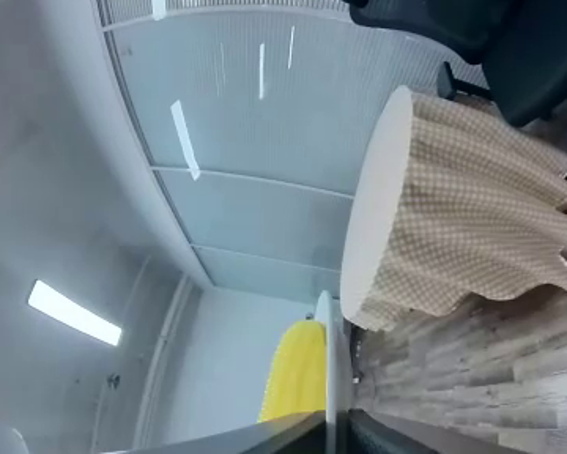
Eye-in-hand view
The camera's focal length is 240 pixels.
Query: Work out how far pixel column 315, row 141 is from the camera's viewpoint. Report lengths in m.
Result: 1.510 meters.
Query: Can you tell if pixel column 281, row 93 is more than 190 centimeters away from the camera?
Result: No.
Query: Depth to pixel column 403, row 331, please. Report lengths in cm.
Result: 170.5 centimeters.
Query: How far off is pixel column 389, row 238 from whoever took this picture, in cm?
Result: 55.7 centimeters.
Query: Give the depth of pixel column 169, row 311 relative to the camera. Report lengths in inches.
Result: 121.0 inches.
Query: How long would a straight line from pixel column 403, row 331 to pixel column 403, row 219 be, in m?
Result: 1.640 meters.
